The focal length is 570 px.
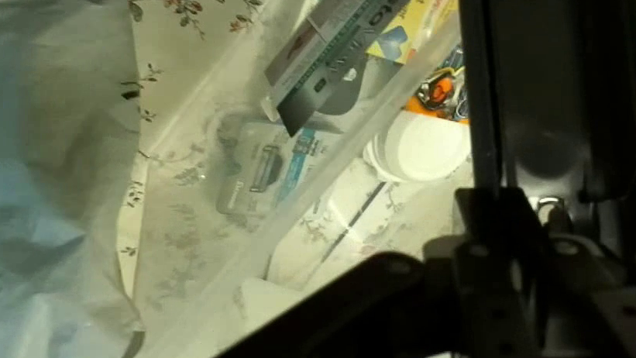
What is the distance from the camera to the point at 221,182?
1.883 feet

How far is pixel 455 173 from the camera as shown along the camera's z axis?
66.8cm

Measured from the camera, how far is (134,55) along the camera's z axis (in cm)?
36.8

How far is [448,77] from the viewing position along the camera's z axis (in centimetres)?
54.2

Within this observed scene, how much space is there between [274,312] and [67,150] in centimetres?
43.8

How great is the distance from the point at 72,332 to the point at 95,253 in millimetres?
34

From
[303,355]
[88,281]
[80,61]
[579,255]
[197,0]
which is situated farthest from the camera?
[197,0]

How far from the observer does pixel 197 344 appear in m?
0.684

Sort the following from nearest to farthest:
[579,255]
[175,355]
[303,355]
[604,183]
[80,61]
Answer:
[303,355], [579,255], [604,183], [80,61], [175,355]

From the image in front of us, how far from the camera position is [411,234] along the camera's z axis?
0.706 metres

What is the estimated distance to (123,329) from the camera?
0.256 metres

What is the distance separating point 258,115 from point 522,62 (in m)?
0.384

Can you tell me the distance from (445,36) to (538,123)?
0.090 m

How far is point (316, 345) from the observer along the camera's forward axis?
0.097m

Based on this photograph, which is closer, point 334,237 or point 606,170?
point 606,170

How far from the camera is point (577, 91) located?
173 millimetres

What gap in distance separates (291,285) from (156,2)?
1.210 feet

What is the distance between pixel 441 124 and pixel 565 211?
43.0 cm

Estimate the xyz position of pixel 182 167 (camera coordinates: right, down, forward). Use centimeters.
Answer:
(-12.4, -1.1, 55.0)

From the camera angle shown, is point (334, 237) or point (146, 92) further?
point (334, 237)

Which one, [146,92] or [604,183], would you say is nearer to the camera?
[604,183]

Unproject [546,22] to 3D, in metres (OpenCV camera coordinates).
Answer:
(0.074, -0.051, 0.175)

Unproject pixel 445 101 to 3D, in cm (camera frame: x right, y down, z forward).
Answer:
(12.8, -7.8, 56.0)
